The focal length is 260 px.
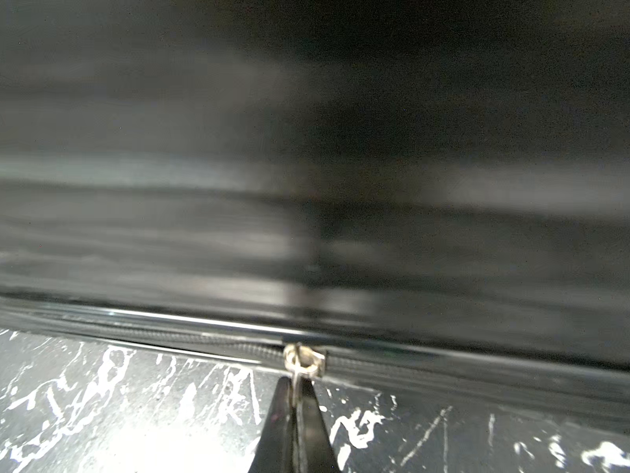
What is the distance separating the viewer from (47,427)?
17.2 centimetres

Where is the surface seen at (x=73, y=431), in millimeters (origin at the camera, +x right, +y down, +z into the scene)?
(-166, 125, 170)

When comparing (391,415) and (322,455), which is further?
(391,415)

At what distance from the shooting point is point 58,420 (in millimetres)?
174

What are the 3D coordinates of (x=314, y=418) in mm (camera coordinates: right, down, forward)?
(0, 47, 74)

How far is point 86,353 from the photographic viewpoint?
0.196 m

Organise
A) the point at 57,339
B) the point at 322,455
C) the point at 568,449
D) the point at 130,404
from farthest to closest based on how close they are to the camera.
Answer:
the point at 57,339
the point at 130,404
the point at 568,449
the point at 322,455

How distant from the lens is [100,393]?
0.180 m

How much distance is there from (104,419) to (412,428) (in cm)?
20.3

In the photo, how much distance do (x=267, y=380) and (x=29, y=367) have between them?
0.635 ft

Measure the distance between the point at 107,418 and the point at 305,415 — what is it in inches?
7.29

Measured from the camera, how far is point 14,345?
8.00 inches

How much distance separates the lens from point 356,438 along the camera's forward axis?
0.159 m

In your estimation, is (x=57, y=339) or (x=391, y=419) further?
(x=57, y=339)

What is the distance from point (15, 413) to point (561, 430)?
357mm

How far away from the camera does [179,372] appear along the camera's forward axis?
0.184 meters

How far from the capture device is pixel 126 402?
17.7 centimetres
